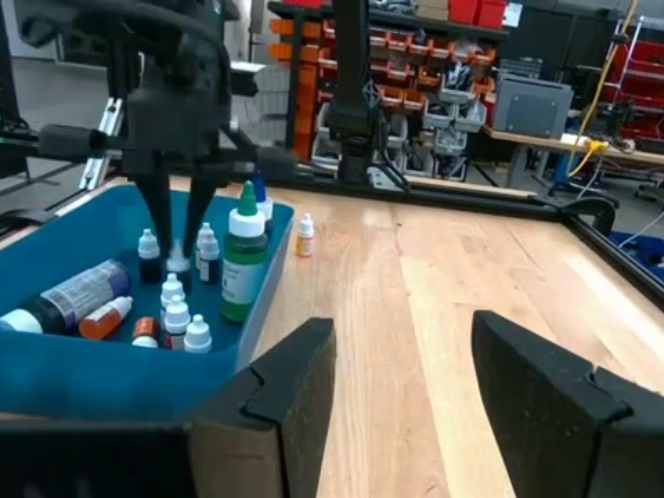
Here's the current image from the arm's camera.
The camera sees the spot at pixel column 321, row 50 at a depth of 2423 mm.
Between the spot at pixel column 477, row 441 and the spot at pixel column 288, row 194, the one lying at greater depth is the spot at pixel column 288, row 194.
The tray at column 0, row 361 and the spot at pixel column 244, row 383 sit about 237 mm from each other.
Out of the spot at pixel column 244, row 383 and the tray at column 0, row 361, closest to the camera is the spot at pixel column 244, row 383.
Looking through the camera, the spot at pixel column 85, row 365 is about 240 mm away.
